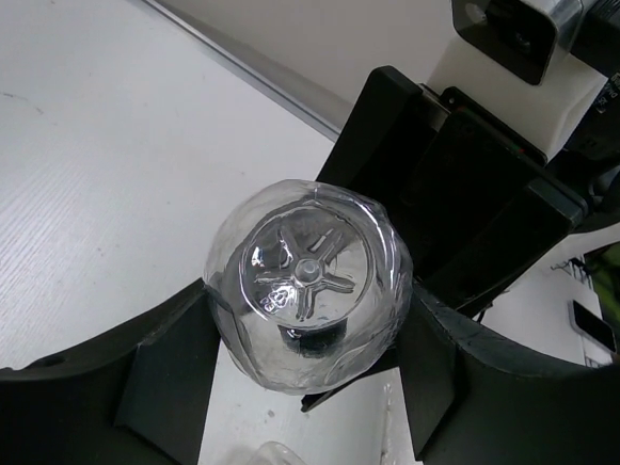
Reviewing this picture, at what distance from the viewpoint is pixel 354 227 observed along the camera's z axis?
0.13 metres

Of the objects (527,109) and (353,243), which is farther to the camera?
(527,109)

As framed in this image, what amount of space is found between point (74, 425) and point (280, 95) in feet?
2.37

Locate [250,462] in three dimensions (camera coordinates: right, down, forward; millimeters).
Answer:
(-62, 238, 429)

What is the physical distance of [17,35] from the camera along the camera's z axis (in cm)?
51.3

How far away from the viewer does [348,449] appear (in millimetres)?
494

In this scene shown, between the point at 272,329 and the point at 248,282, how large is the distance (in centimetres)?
1.7

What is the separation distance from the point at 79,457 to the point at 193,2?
2.558 feet

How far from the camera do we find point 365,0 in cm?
64.4

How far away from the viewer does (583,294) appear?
98.2 centimetres

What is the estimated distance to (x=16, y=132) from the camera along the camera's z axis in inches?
18.09

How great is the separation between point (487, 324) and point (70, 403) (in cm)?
76.2

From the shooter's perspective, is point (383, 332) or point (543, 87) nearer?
point (383, 332)

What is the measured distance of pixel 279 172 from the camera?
64.0cm

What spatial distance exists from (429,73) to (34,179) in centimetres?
59.8

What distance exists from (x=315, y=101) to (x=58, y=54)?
0.41m

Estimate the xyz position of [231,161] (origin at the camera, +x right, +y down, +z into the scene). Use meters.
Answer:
(-0.112, -0.101, 0.600)

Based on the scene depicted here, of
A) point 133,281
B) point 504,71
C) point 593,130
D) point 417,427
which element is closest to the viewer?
point 417,427

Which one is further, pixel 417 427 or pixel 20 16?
pixel 20 16

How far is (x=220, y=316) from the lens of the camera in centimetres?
13.3

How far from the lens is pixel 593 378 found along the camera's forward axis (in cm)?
4.0

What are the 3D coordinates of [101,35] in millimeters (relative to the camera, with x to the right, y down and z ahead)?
(-286, -270, 579)

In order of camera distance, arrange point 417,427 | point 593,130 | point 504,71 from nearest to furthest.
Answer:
point 417,427, point 504,71, point 593,130
